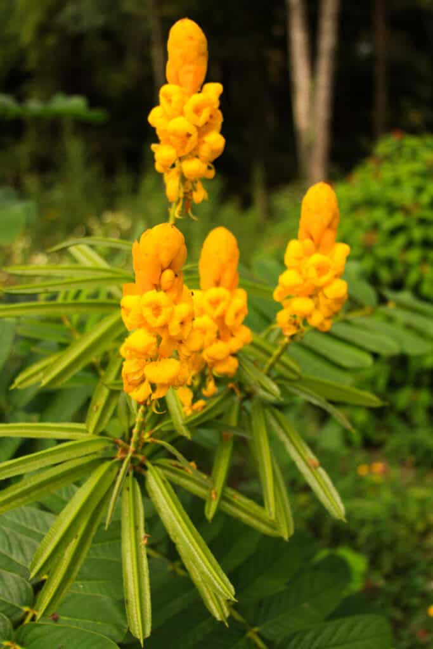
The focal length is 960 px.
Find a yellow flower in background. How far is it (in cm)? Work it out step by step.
Position in the image: (187, 119)
Opposite edges: (185, 211), (187, 18)
Span in pixels = √((187 − 185)² + (211 − 18)²) = 193 px
Actual span ≈ 16.2 cm
Depth = focal length × actual span ÷ span in pixels = 960 × 16.2 ÷ 193 = 80.6 cm
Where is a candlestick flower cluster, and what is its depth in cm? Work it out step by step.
Position in the image: (314, 267)
Opposite edges: (300, 330), (325, 184)
Span in pixels = √((325 − 300)² + (330 − 184)²) = 148 px
Actual span ≈ 11.8 cm
Depth = focal length × actual span ÷ span in pixels = 960 × 11.8 ÷ 148 = 76.5 cm
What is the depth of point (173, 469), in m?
0.791
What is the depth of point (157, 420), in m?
0.809
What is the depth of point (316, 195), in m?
0.758
